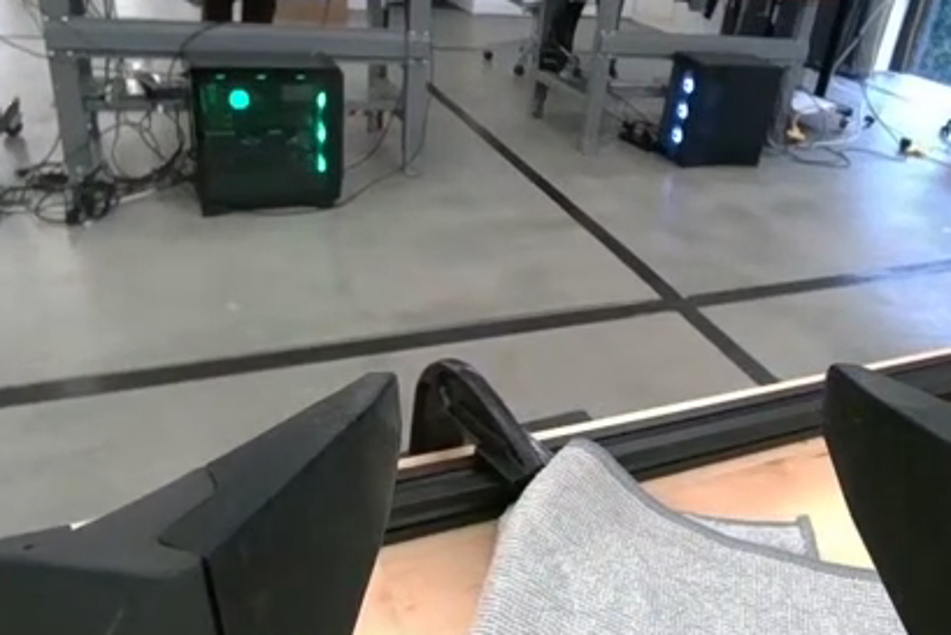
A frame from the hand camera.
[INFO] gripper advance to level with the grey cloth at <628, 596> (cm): 11.0
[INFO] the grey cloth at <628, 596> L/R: right
